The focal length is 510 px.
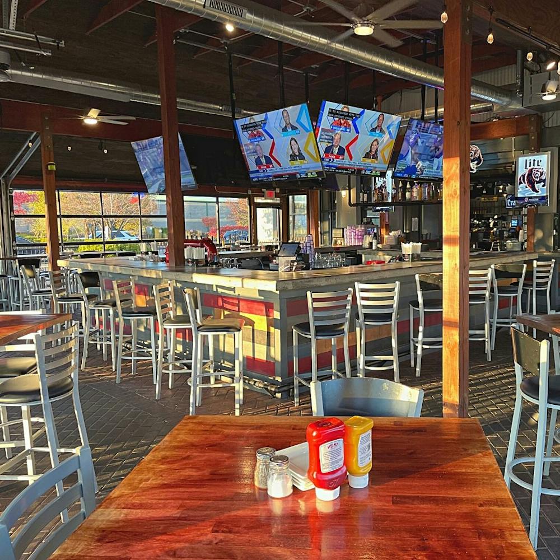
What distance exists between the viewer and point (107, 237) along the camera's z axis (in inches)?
531

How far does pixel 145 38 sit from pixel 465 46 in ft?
19.8

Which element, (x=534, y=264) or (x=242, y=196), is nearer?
(x=534, y=264)

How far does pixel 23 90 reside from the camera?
8836 mm

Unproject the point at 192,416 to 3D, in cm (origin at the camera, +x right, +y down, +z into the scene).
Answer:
(-36, 55, 209)

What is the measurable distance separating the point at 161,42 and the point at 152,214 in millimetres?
8618

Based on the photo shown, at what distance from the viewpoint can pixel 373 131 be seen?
23.9 feet

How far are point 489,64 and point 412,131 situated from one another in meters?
2.99

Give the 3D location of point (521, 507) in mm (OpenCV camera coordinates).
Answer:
(1334, 1260, 2850)

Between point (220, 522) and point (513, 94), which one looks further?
point (513, 94)

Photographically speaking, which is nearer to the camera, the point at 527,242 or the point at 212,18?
the point at 212,18

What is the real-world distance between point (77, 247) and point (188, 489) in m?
12.5

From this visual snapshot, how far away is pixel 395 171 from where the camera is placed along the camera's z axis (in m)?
8.20

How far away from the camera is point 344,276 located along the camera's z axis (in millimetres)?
5227

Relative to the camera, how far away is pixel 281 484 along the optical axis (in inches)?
57.7

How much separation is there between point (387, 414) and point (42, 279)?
940 centimetres

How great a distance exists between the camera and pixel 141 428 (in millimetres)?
4129

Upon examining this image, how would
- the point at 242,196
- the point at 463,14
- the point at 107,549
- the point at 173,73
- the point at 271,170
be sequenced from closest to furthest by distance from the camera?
1. the point at 107,549
2. the point at 463,14
3. the point at 173,73
4. the point at 271,170
5. the point at 242,196

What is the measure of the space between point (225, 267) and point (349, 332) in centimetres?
171

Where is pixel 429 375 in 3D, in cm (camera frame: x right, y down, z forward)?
(158, 101, 542)

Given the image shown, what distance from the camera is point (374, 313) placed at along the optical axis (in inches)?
205

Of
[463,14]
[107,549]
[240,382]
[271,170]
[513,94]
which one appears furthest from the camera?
[513,94]

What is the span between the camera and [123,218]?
13.7 m
